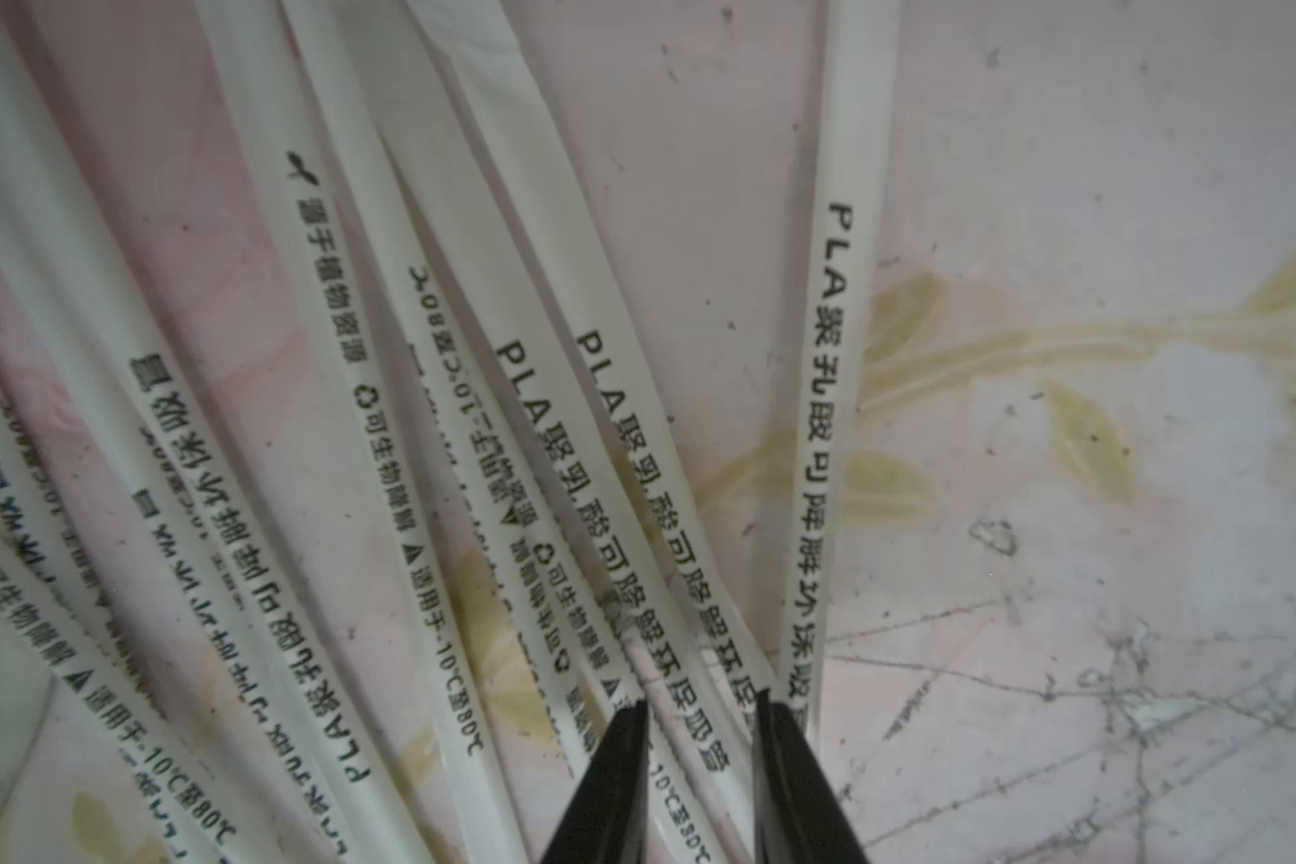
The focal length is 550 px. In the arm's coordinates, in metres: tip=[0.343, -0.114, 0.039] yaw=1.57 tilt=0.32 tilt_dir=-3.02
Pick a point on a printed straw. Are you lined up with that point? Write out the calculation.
Printed straw: at (699, 620)
Spot straight below the gripper: (708, 669)
Offset right in the picture ~ -0.002 m
Offset up in the picture ~ 0.011 m
Picture right, in the arm's axes = (cos(yaw), sin(yaw)) = (cos(1.57), sin(1.57)) = (0.001, 1.000)
Picture up, in the arm's axes = (-sin(yaw), cos(yaw)) = (-1.000, 0.001)
Move = offset right * picture right + offset up * picture up = -0.002 * (0.001, 1.000) + 0.011 * (-1.000, 0.001) = (-0.011, -0.002) m
New position = tip + move = (0.343, -0.114) + (-0.011, -0.002) = (0.332, -0.116) m
Length of the move = sqrt((-0.011)**2 + (-0.002)**2) = 0.011 m
Lined up (within 0.02 m)? 0.011 < 0.02, so yes
